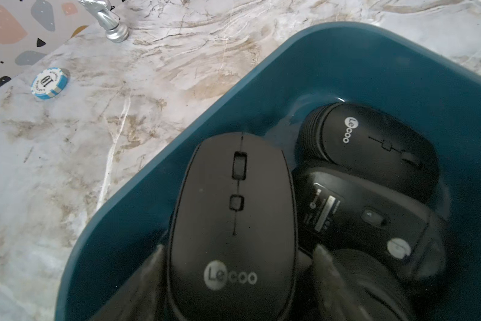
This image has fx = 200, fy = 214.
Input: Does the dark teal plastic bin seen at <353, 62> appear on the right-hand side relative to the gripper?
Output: Yes.
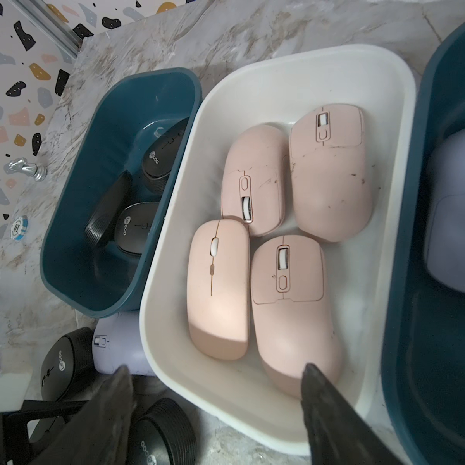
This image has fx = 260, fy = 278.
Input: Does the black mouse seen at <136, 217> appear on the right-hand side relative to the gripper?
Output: No.
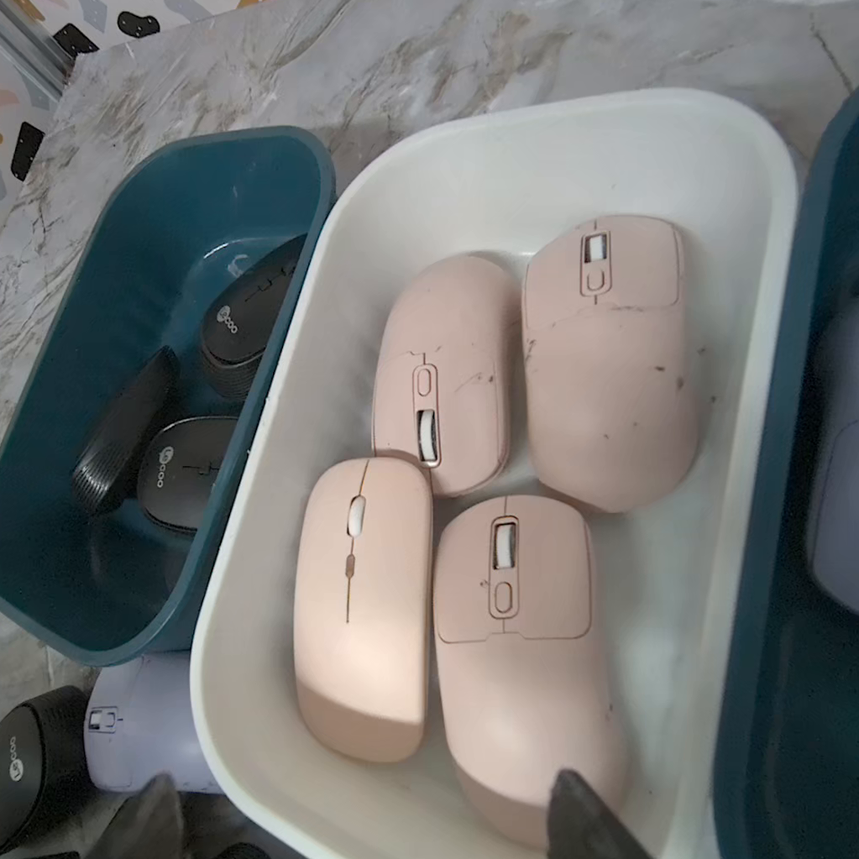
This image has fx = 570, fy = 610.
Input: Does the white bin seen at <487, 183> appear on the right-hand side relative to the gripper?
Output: Yes.
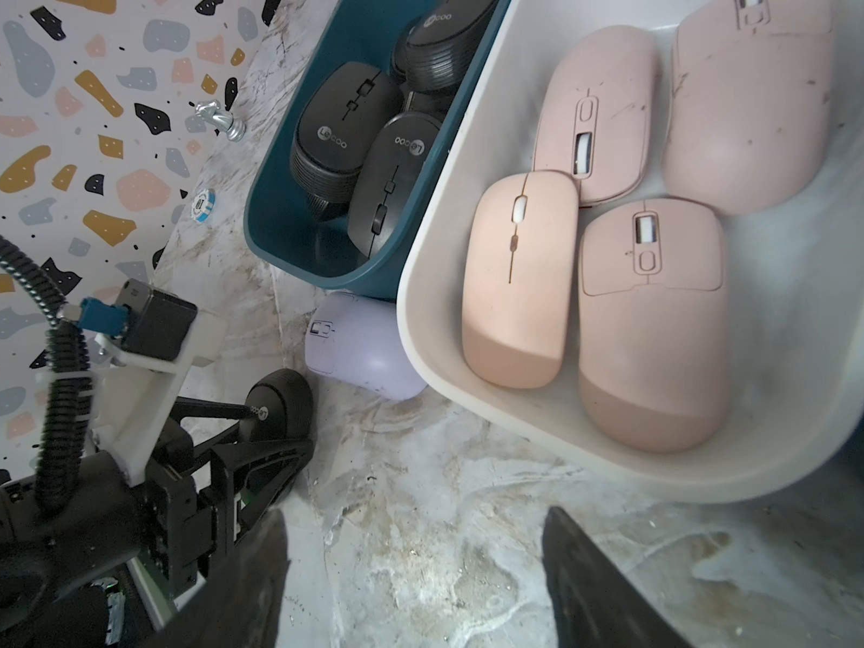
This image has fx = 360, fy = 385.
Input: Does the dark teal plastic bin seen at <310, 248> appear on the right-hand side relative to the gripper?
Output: No.
